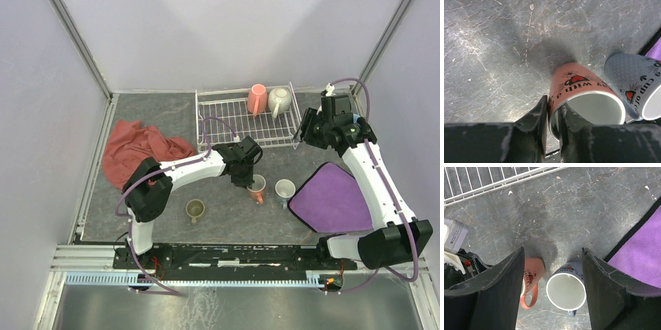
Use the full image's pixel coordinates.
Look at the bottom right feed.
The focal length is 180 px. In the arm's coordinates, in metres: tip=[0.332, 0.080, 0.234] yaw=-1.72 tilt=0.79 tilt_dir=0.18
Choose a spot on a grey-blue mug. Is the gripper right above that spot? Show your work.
Grey-blue mug: at (566, 289)
Going straight down, the gripper lands at: (588, 225)
Error right in the image ≈ -0.027 m
Error up in the image ≈ -0.106 m
Image right, in the arm's axes = (cos(yaw), sin(yaw)) = (cos(-1.72), sin(-1.72)) = (-0.149, -0.989)
Image up, in the arm's axes = (-sin(yaw), cos(yaw)) = (0.989, -0.149)
Move = error right × image right + error up × image up = -0.027 × (-0.149, -0.989) + (-0.106) × (0.989, -0.149) = (-0.101, 0.042) m
New position = tip + move = (0.332, 0.080) + (-0.101, 0.042) = (0.231, 0.122) m
Length of the move = √((-0.101)² + 0.042²) = 0.109 m
Lined up (within 0.02 m)? 0.109 ≥ 0.02, so no
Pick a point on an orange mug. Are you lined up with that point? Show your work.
Orange mug: at (534, 270)
Going straight down, the gripper lands at: (588, 225)
Error right in the image ≈ -0.095 m
Error up in the image ≈ -0.085 m
Image right, in the arm's axes = (cos(yaw), sin(yaw)) = (cos(-1.72), sin(-1.72)) = (-0.149, -0.989)
Image up, in the arm's axes = (-sin(yaw), cos(yaw)) = (0.989, -0.149)
Move = error right × image right + error up × image up = -0.095 × (-0.149, -0.989) + (-0.085) × (0.989, -0.149) = (-0.070, 0.107) m
New position = tip + move = (0.332, 0.080) + (-0.070, 0.107) = (0.262, 0.187) m
Length of the move = √((-0.070)² + 0.107²) = 0.128 m
Lined up (within 0.02 m)? 0.128 ≥ 0.02, so no
